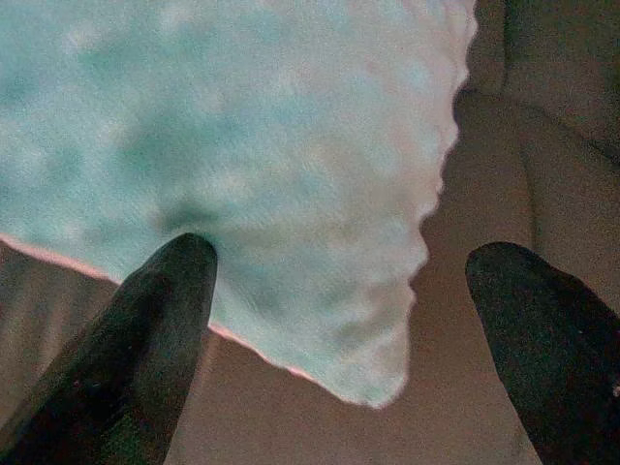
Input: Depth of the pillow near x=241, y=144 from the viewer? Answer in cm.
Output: 9.3 centimetres
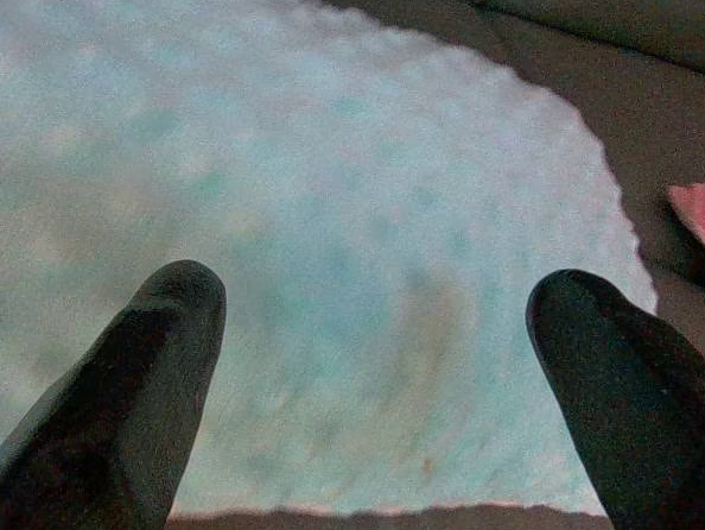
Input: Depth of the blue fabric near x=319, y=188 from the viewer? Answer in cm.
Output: 13.1 centimetres
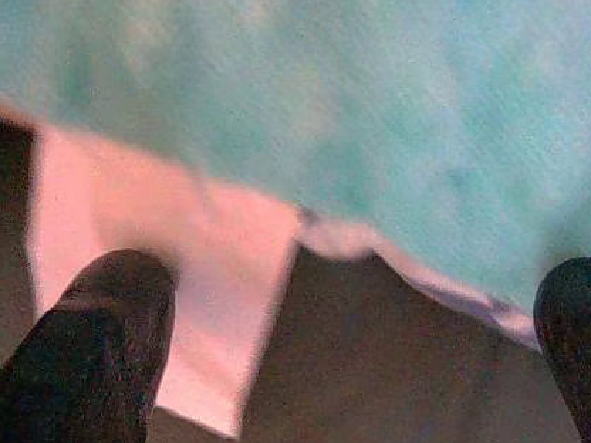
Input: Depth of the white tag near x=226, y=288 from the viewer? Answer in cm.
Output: 10.7 centimetres
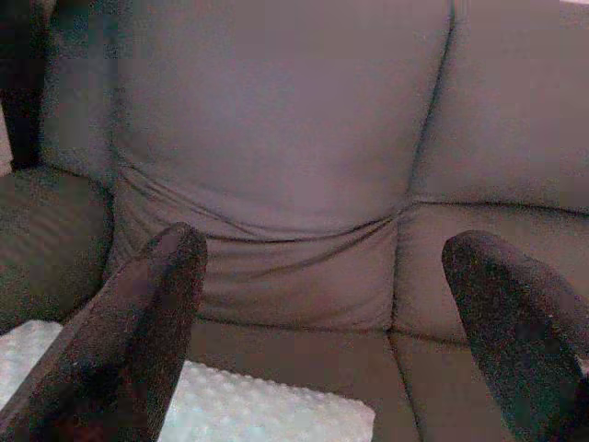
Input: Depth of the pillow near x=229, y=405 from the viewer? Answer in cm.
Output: 34.4 centimetres
